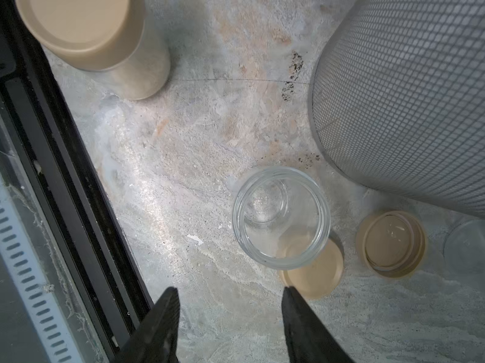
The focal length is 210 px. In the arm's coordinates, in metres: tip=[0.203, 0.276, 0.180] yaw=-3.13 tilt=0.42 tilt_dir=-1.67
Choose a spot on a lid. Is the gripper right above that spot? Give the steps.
Lid: pixel (91, 32)
Going straight down, the gripper lands at: (222, 216)
Error right in the picture ~ -0.096 m
Error up in the picture ~ 0.146 m
Picture right, in the arm's axes = (cos(yaw), sin(yaw)) = (cos(-3.13), sin(-3.13)) = (-1.000, -0.012)
Picture up, in the arm's axes = (-sin(yaw), cos(yaw)) = (0.012, -1.000)
Move = error right * picture right + error up * picture up = -0.096 * (-1.000, -0.012) + 0.146 * (0.012, -1.000) = (0.098, -0.145) m
Goal = tip + move = (0.203, 0.276) + (0.098, -0.145) = (0.301, 0.131) m
Distance to move = sqrt(0.098**2 + (-0.145)**2) = 0.175 m
Lined up (within 0.02 m)? 0.175 >= 0.02, so no
